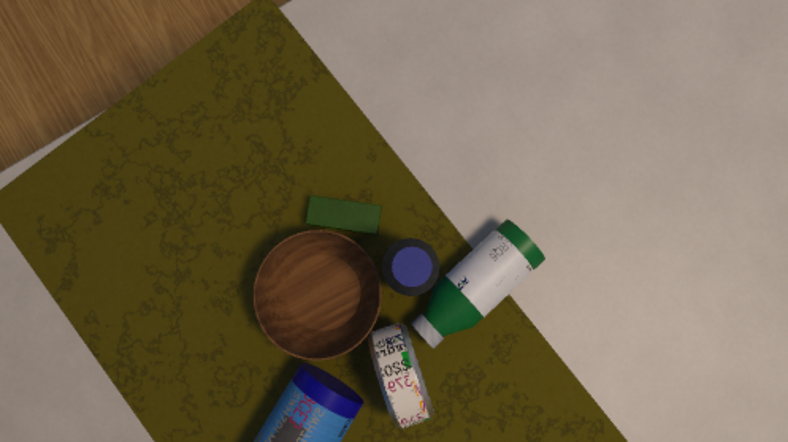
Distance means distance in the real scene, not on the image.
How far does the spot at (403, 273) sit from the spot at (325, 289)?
approx. 6.3 in

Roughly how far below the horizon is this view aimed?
approx. 86°

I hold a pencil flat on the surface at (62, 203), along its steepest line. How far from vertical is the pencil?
approx. 90°

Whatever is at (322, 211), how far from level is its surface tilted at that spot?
approx. 0°

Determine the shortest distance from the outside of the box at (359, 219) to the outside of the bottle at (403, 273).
approx. 0.7 in

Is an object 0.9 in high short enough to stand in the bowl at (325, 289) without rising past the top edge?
yep

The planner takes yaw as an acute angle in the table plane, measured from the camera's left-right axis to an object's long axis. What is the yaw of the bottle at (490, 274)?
approx. 42°

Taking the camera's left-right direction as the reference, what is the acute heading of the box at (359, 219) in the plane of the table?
approx. 8°

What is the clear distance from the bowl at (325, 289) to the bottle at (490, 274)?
approx. 1.3 in

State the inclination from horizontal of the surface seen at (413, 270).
approx. 0°

